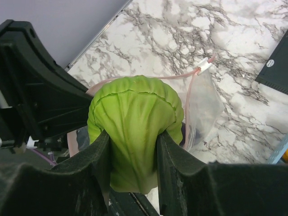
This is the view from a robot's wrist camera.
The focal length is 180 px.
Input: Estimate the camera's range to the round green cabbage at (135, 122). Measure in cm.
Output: 11.6cm.
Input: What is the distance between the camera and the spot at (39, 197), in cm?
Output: 4.3cm.
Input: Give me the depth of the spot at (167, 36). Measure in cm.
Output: 54.5cm.
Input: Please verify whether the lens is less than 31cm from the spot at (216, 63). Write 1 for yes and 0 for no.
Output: 0
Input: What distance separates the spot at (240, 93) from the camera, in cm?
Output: 43.7cm.
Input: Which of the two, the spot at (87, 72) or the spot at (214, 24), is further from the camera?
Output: The spot at (87, 72).
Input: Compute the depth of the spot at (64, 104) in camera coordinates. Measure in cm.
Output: 17.1cm.
